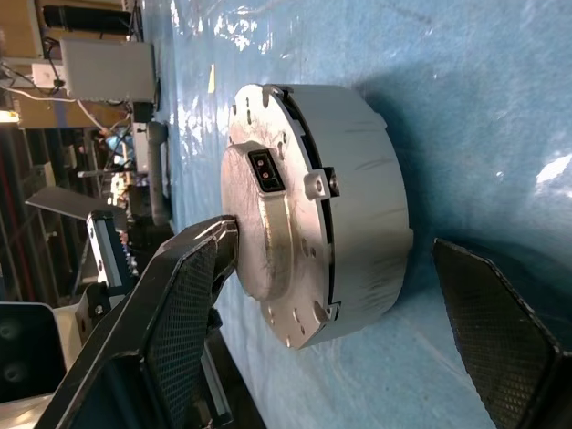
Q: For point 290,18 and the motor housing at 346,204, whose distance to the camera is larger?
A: point 290,18
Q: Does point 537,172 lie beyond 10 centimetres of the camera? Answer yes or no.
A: No
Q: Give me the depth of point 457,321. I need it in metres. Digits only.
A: 0.086
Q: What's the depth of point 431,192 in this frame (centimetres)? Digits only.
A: 10.3
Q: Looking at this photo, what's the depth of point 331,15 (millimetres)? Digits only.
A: 138
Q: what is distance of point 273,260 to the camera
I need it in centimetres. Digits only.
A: 10.3
